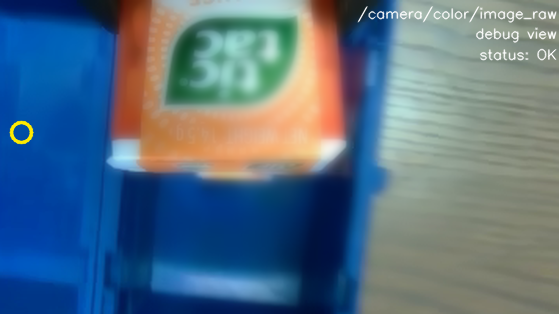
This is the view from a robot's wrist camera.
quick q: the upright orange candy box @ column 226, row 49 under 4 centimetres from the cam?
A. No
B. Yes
A.
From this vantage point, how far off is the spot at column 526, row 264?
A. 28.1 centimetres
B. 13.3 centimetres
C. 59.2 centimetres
A.
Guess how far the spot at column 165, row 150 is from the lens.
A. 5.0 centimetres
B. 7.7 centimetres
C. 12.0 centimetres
B.
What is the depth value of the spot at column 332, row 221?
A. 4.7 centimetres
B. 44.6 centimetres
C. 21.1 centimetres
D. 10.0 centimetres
C.
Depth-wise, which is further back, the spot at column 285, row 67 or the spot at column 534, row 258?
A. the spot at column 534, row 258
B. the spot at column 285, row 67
A.
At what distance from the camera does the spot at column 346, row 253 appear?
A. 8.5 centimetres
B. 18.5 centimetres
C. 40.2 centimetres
B.
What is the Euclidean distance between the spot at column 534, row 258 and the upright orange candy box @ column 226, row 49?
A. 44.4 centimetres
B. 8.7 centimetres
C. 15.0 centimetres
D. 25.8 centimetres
D.
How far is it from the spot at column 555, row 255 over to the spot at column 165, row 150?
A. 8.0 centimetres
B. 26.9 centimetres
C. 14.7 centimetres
B.
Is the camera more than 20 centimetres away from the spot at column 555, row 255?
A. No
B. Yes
B.
